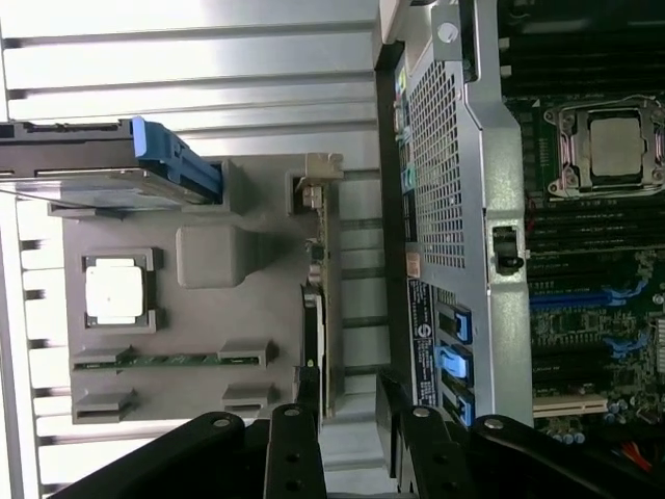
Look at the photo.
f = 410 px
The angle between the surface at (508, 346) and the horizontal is 1°.
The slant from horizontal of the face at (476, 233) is 90°.
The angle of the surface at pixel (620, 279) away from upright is 88°.
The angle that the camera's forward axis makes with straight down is 2°.
